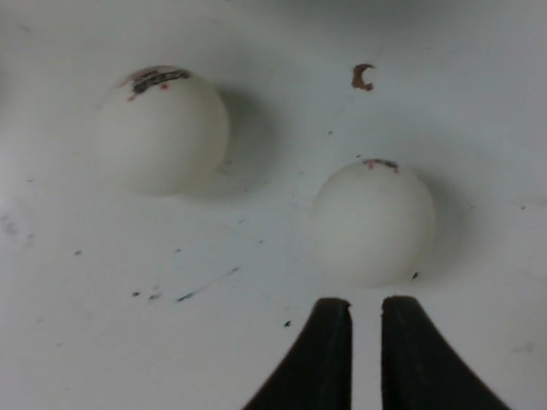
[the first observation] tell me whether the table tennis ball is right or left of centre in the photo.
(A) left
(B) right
B
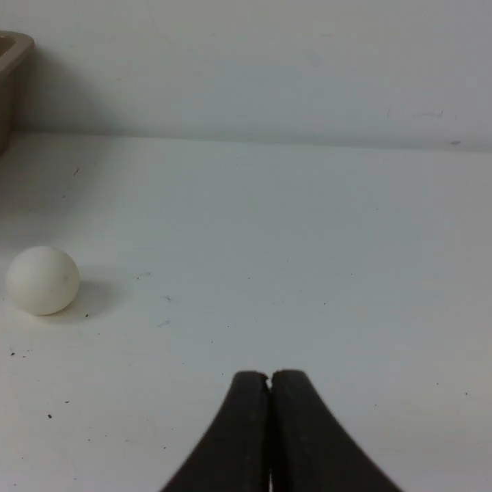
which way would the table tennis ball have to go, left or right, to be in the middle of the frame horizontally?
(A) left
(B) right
B
